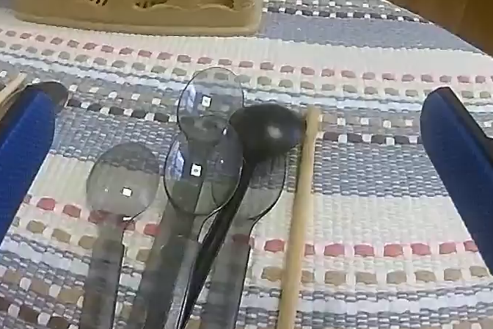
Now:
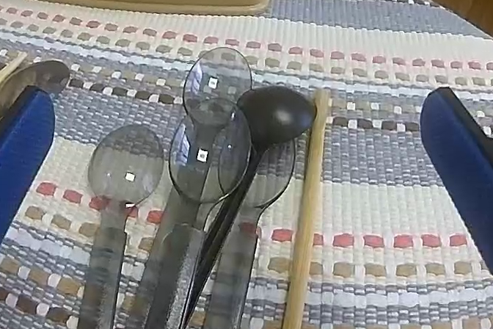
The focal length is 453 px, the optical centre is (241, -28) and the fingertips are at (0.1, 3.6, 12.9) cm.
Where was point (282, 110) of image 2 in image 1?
[273, 126]
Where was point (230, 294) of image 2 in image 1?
[225, 303]
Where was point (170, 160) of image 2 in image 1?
[165, 175]
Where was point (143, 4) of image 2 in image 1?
[138, 26]
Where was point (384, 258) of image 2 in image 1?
[375, 266]
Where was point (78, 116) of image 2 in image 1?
[76, 134]
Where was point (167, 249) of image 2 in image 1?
[164, 260]
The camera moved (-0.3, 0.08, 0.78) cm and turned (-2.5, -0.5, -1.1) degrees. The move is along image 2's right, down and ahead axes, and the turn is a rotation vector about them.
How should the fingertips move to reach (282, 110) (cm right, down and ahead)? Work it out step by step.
Match in image 1: (273, 126)
Lens distortion: small
Corrected for the turn = (273, 126) rotated by (2.5, 0.5, 1.1) degrees = (274, 105)
Parallax in x = 274 - 282 = -8 px, too small to triangulate
Depth by eye ~ 18.1 cm
Right of the camera ~ 1.7 cm
Down from the camera ~ 5.7 cm
Offset = (right, down, depth) - fingertips = (1.7, 5.7, 18.1) - (0.1, 3.6, 12.9) = (1.6, 2.1, 5.2) cm
Between the fingers? no
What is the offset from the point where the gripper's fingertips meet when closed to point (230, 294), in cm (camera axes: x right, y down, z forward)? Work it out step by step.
Match in image 1: (225, 303)
Lens distortion: too large to triangulate
Depth by eye ~ 12.5 cm
Right of the camera ~ -0.4 cm
Down from the camera ~ 10.9 cm
Offset = (right, down, depth) - fingertips = (-0.4, 10.9, 12.5) - (0.1, 3.6, 12.9) = (-0.5, 7.3, -0.4) cm
Between the fingers? no
